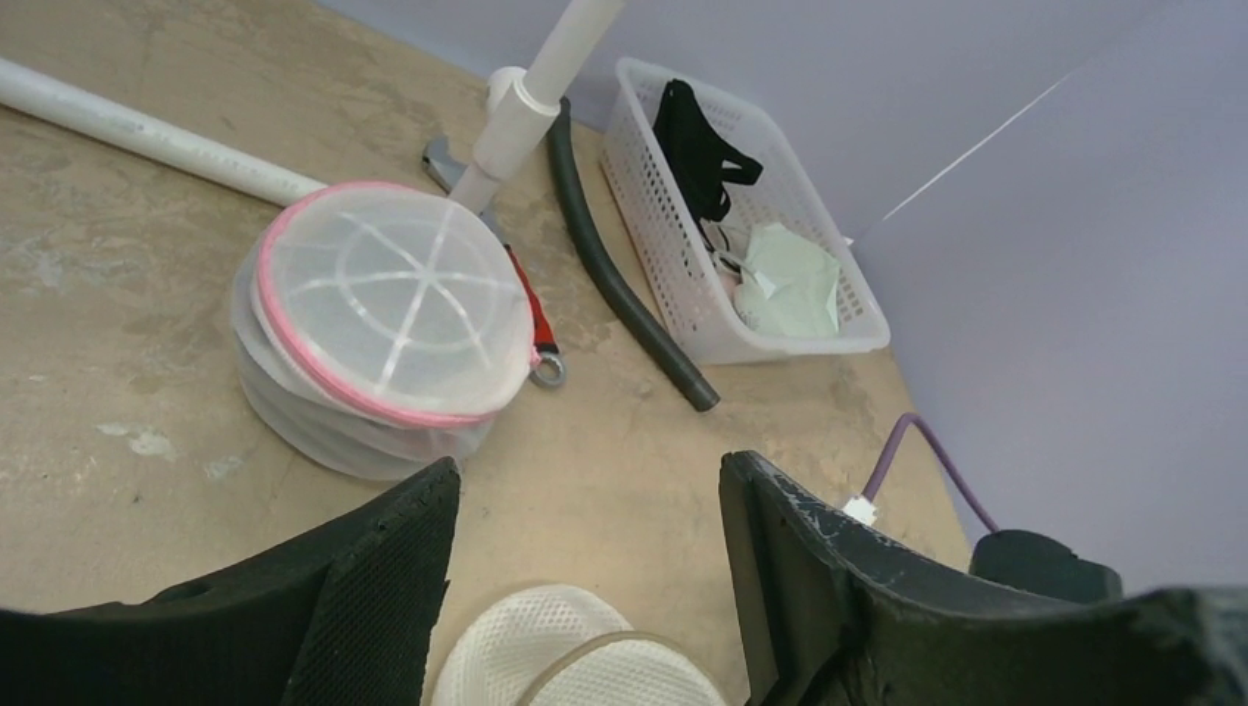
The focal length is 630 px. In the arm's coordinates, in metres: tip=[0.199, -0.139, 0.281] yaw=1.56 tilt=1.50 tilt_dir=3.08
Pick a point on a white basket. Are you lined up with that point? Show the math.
White basket: pixel (708, 330)
Spot straight below the gripper: (328, 671)
Offset right in the image ≈ 0.227 m
Offset up in the image ≈ 0.290 m
Image right, in the arm's axes = (cos(yaw), sin(yaw)) = (cos(1.56), sin(1.56)) = (0.011, 1.000)
Image up, in the arm's axes = (-sin(yaw), cos(yaw)) = (-1.000, 0.011)
Move = offset right × image right + offset up × image up = 0.227 × (0.011, 1.000) + 0.290 × (-1.000, 0.011) = (-0.288, 0.230) m
Goal = tip + move = (0.199, -0.139) + (-0.288, 0.230) = (-0.089, 0.091) m
Distance to move = √((-0.288)² + 0.230²) = 0.369 m
Lined up (within 0.02 m)? 0.369 ≥ 0.02, so no
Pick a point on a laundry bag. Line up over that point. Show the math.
Laundry bag: pixel (378, 308)
Spot straight below the gripper: (328, 671)
Offset right in the image ≈ -0.043 m (measured in the arm's xy plane; from this camera angle, the point appears right of the landing spot)
Offset up in the image ≈ 0.146 m
Image right, in the arm's axes = (cos(yaw), sin(yaw)) = (cos(1.56), sin(1.56)) = (0.011, 1.000)
Image up, in the arm's axes = (-sin(yaw), cos(yaw)) = (-1.000, 0.011)
Move = offset right × image right + offset up × image up = -0.043 × (0.011, 1.000) + 0.146 × (-1.000, 0.011) = (-0.146, -0.041) m
Goal = tip + move = (0.199, -0.139) + (-0.146, -0.041) = (0.053, -0.180) m
Distance to move = √((-0.146)² + (-0.041)²) = 0.152 m
Lined up before moving (within 0.02 m)? 0.152 ≥ 0.02, so no
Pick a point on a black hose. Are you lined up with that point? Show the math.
Black hose: pixel (626, 305)
Spot straight below the gripper: (328, 671)
Offset right in the image ≈ 0.169 m
Offset up in the image ≈ 0.326 m
Image right, in the arm's axes = (cos(yaw), sin(yaw)) = (cos(1.56), sin(1.56)) = (0.011, 1.000)
Image up, in the arm's axes = (-sin(yaw), cos(yaw)) = (-1.000, 0.011)
Move = offset right × image right + offset up × image up = 0.169 × (0.011, 1.000) + 0.326 × (-1.000, 0.011) = (-0.324, 0.173) m
Goal = tip + move = (0.199, -0.139) + (-0.324, 0.173) = (-0.125, 0.034) m
Distance to move = √((-0.324)² + 0.173²) = 0.367 m
Lined up (within 0.02 m)? 0.367 ≥ 0.02, so no
